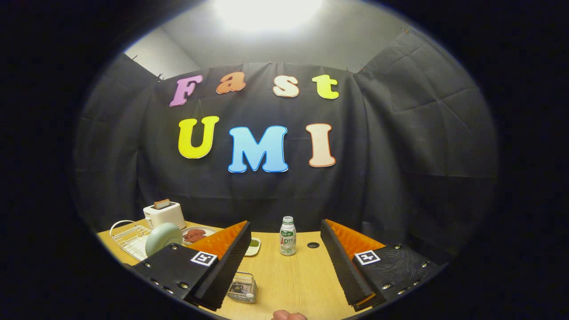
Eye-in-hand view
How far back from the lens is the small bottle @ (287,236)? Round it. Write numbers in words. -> forty-five centimetres
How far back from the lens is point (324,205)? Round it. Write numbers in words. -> eighty-two centimetres
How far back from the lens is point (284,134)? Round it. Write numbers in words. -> eighty-one centimetres
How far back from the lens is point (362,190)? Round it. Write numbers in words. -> seventy-nine centimetres
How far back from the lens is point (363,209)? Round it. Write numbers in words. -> seventy-eight centimetres
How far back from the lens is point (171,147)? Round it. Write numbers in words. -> seventy-two centimetres
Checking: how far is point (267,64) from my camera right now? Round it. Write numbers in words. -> eighty-two centimetres
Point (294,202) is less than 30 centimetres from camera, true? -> no
